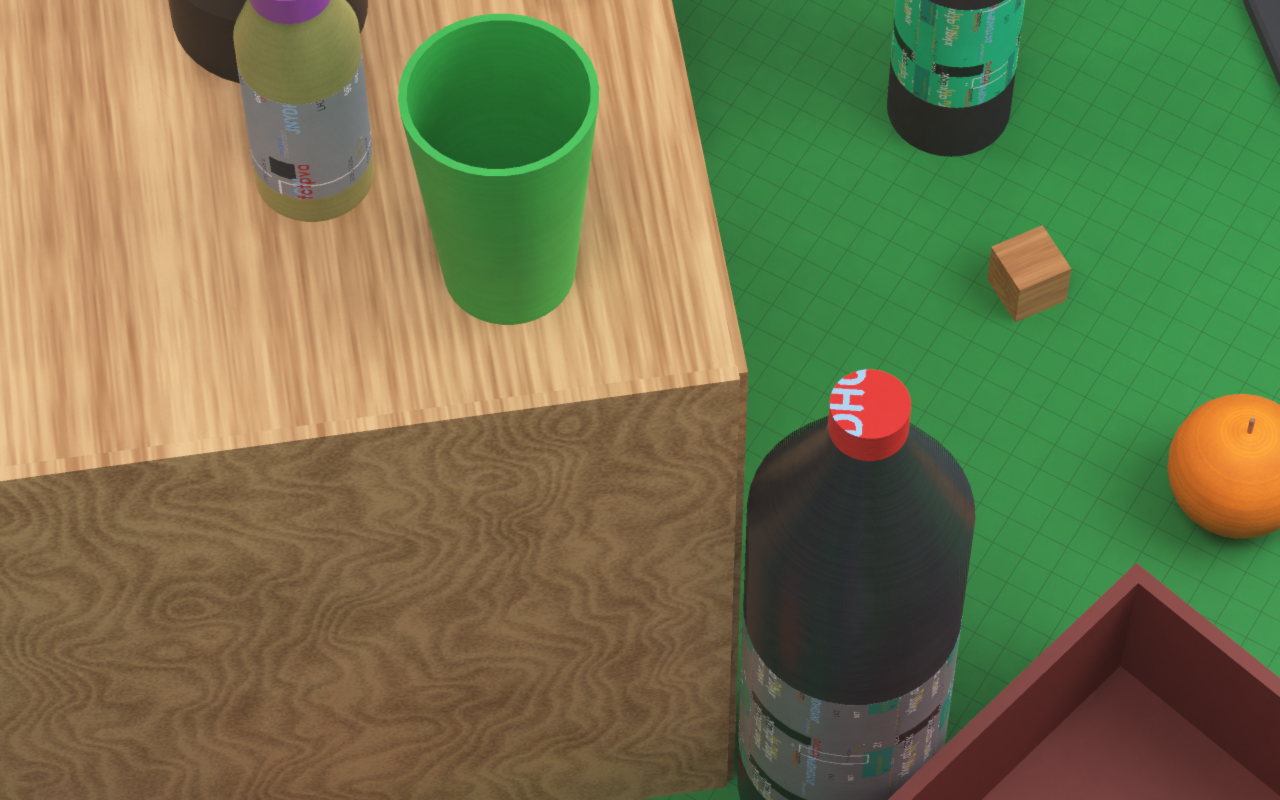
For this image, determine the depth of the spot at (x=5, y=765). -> 1.57 meters
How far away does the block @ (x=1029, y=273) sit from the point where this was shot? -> 1.80 meters
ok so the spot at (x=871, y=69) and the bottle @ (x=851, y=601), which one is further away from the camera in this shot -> the spot at (x=871, y=69)
